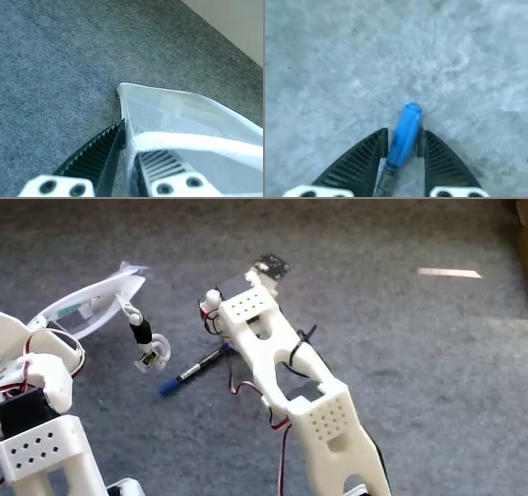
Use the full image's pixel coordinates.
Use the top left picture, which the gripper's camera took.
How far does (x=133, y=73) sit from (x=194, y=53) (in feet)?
0.542

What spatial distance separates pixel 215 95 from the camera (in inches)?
14.49

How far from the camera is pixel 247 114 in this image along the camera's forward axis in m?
0.367

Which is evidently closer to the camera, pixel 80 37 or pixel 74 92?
pixel 74 92

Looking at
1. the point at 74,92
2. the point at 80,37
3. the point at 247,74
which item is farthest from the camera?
the point at 247,74

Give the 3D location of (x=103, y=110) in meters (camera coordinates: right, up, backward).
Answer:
(-0.044, -0.021, -0.287)

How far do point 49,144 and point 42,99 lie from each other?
66mm

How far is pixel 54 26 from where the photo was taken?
338 mm

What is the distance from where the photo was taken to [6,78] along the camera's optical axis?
0.268m

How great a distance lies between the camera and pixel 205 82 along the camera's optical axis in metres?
0.377

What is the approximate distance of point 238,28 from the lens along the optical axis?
0.385m

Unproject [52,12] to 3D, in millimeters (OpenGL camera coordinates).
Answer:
(-149, 159, -353)

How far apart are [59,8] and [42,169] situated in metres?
0.297

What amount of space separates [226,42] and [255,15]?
0.116m

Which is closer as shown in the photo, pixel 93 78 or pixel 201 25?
pixel 93 78

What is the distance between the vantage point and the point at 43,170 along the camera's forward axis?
8.93 inches

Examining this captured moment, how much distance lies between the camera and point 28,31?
31.6cm

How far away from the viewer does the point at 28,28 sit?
319 millimetres

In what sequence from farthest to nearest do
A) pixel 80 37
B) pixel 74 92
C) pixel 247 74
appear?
1. pixel 247 74
2. pixel 80 37
3. pixel 74 92

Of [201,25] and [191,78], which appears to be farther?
[201,25]

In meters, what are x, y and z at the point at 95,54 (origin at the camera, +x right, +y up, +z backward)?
(-0.064, 0.076, -0.334)

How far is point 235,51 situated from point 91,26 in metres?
0.344

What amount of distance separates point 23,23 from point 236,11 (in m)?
0.395
